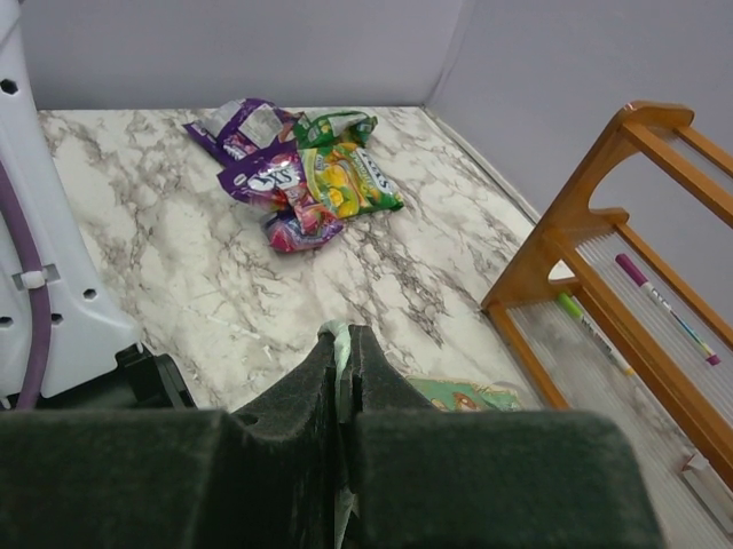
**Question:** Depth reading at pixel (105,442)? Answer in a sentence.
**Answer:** Pixel (105,442) sits about 3.3 cm away.

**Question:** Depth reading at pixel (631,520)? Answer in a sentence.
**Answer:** Pixel (631,520) sits about 3.0 cm away.

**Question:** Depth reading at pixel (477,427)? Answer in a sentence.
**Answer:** Pixel (477,427) sits about 3.4 cm away.

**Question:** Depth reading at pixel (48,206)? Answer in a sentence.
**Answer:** Pixel (48,206) sits about 19.3 cm away.

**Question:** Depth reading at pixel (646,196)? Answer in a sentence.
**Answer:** Pixel (646,196) sits about 66.7 cm away.

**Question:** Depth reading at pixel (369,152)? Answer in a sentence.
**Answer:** Pixel (369,152) sits about 80.7 cm away.

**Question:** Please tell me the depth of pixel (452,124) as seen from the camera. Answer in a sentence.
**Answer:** The camera is 97.6 cm from pixel (452,124).

